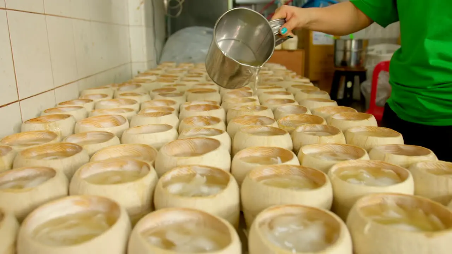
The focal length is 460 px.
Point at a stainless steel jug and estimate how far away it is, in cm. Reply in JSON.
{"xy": [241, 46], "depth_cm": 82.6}
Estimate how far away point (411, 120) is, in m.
0.798
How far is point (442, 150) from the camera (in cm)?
77.2
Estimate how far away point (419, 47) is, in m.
0.766
